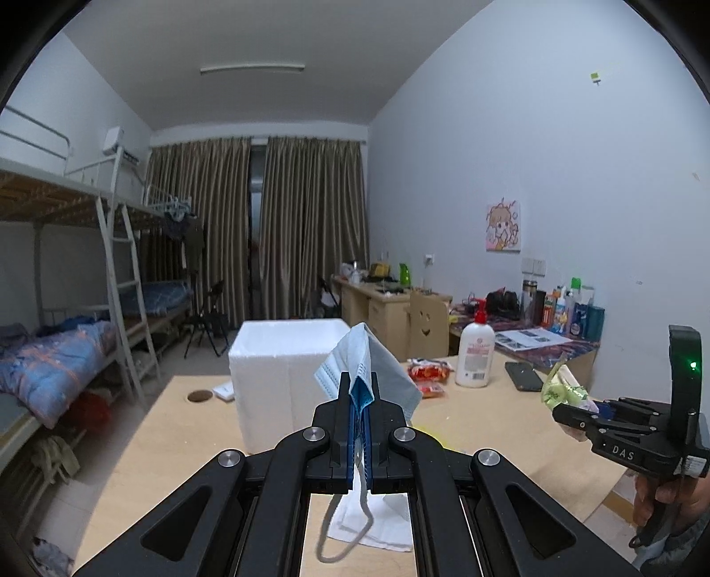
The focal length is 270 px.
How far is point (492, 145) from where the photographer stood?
1388 millimetres

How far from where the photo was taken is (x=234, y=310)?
3503 millimetres

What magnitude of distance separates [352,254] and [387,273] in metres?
0.928

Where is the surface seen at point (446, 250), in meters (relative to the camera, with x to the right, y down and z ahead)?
(0.710, -0.469, 2.065)

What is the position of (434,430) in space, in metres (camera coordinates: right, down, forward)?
(0.130, 0.204, 0.416)

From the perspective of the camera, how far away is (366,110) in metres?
3.120

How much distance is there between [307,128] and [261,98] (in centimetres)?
92.7

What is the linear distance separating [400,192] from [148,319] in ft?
9.823

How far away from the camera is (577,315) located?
0.931 m

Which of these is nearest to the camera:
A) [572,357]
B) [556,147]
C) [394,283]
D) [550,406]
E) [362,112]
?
[550,406]

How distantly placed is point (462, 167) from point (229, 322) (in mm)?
3325

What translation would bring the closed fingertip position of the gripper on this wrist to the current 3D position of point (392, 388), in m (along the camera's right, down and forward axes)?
(0.020, 0.009, 0.014)

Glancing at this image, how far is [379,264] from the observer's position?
313.3cm

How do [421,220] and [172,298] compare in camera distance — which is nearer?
[421,220]

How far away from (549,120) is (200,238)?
12.443ft

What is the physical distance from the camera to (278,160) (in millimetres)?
3300

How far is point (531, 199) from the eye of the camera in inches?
46.93

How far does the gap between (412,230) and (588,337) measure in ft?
6.528

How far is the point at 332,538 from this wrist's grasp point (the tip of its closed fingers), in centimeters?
22.4

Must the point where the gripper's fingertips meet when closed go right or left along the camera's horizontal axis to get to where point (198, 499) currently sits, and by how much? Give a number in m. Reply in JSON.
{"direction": "left", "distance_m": 0.041}

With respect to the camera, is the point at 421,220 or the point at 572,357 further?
the point at 421,220

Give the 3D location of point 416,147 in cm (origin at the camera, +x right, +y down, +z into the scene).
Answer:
(59.1, -160.8, 233.1)

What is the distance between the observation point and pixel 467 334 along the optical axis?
1.822ft

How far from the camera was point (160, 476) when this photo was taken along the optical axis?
0.810ft

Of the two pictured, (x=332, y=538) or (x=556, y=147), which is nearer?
(x=332, y=538)

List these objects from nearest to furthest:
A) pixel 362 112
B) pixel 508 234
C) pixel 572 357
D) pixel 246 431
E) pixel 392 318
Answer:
pixel 246 431
pixel 572 357
pixel 508 234
pixel 392 318
pixel 362 112

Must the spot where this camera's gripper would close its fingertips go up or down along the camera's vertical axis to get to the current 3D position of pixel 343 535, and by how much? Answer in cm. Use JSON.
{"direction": "down", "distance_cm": 20.4}
